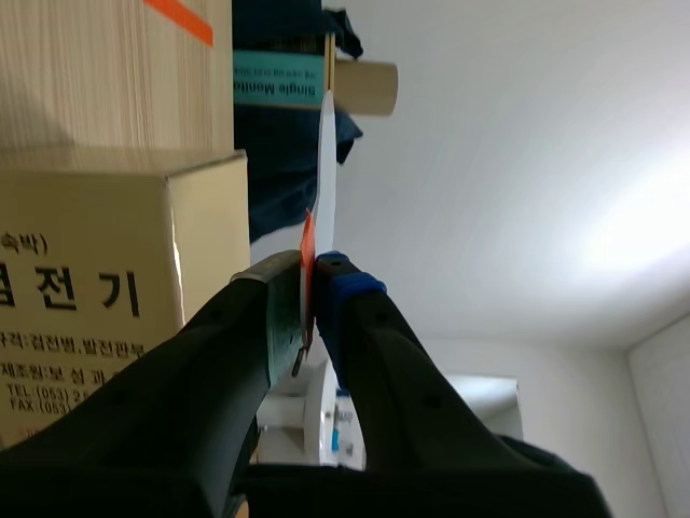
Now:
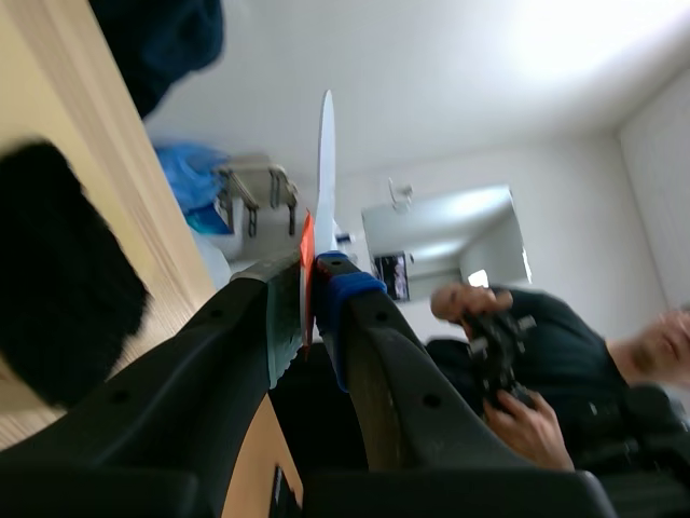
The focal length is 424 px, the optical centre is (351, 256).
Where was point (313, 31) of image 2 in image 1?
[368, 206]
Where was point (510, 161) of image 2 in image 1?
[520, 356]
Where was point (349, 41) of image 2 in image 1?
[397, 221]
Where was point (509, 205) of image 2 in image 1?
[514, 399]
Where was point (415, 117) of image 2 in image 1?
[438, 294]
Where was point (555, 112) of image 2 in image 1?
[569, 321]
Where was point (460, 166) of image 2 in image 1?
[471, 349]
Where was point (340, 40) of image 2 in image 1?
[389, 218]
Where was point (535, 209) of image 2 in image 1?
[539, 410]
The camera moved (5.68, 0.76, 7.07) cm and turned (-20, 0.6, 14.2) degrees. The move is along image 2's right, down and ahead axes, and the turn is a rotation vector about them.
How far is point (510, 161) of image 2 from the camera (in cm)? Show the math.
Same point in image 1: (520, 356)
Lens distortion: small
With the camera's turn undone = (520, 356) rotated by (20, -0.6, -14.2) degrees = (515, 164)
Shift in x = 515 - 510 = 5 px, too small to triangulate
Estimated depth ≈ 246.9 cm
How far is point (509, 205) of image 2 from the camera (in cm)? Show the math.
Same point in image 1: (514, 399)
Lens distortion: small
With the camera's turn undone = (514, 399) rotated by (20, -0.6, -14.2) degrees = (514, 206)
Shift in x = 514 - 509 = 5 px, too small to triangulate
Estimated depth ≈ 249.1 cm
